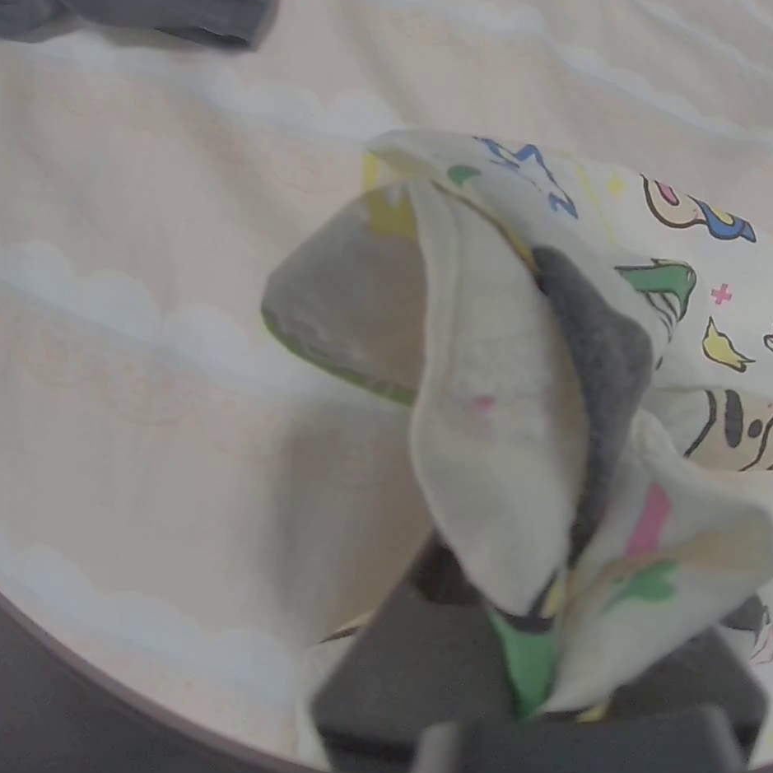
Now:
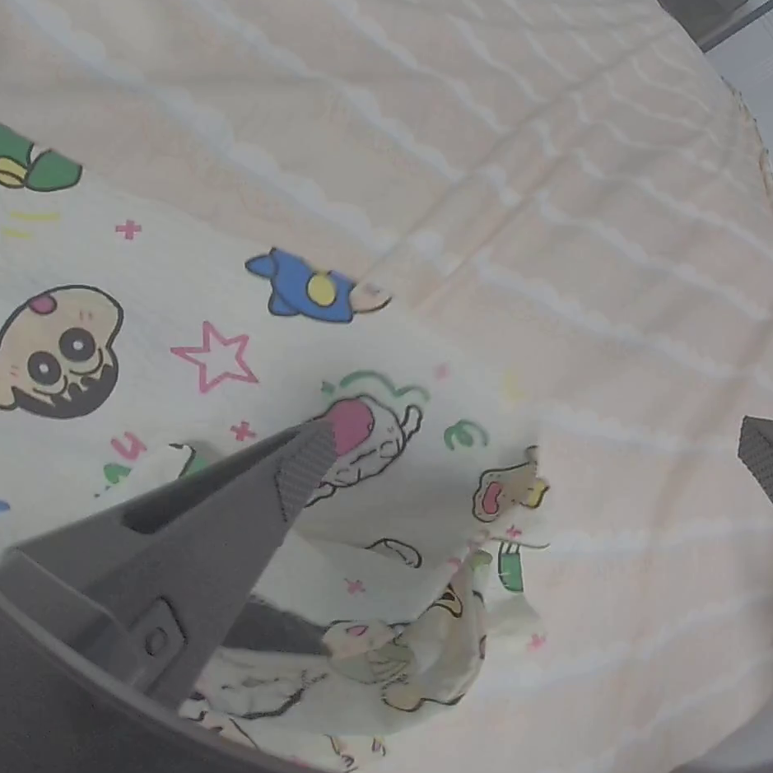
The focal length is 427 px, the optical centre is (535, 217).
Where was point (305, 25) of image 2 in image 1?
[749, 34]
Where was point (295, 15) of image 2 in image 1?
[739, 25]
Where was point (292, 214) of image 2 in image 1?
out of view
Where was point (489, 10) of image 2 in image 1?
out of view
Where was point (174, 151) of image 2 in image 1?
out of view
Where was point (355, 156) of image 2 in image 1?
out of view
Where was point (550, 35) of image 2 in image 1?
out of view
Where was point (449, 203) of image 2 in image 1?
out of view
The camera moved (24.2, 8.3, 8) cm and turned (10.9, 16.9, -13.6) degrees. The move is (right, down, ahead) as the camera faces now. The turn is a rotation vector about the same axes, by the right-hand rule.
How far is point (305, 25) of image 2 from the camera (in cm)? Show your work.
In image 1: (749, 34)
Lens distortion: too large to triangulate
Depth ~ 25.2 cm
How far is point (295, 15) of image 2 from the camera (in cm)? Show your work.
In image 1: (739, 25)
Lens distortion: too large to triangulate
Depth ~ 24.8 cm
